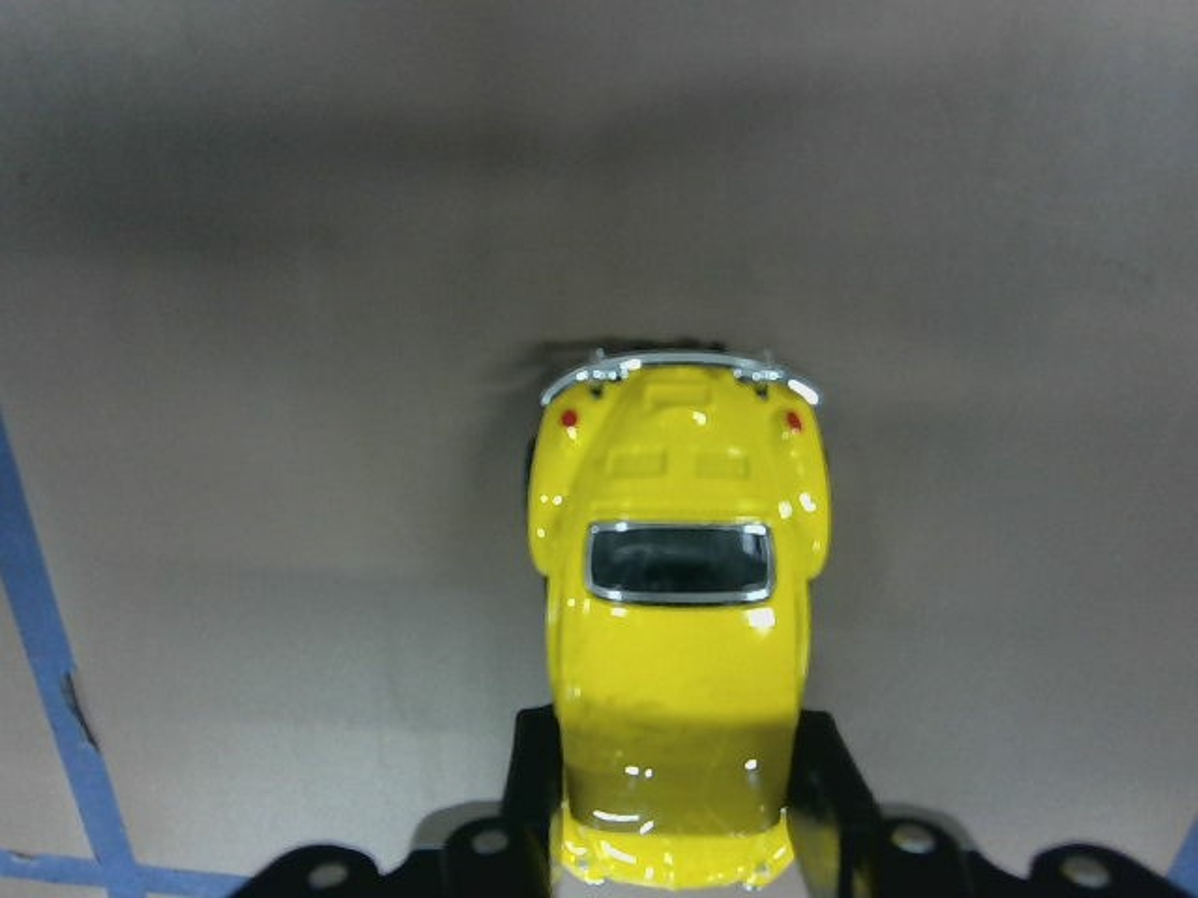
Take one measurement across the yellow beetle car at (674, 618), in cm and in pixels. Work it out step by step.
Real size ≈ 4.0 cm
Edges: (545, 618), (811, 618)
Apparent size = 811 − 545 = 266 px
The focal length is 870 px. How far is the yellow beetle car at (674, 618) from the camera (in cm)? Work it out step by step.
Distance = focal length × real size ÷ apparent size = 870 × 4.0 ÷ 266 = 13.1 cm
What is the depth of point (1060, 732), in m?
0.166
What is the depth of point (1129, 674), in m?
0.159
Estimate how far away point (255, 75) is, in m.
0.124
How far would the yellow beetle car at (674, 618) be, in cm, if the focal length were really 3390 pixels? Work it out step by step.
Distance = focal length × real size ÷ apparent size = 3390 × 4.0 ÷ 266 = 51.0 cm
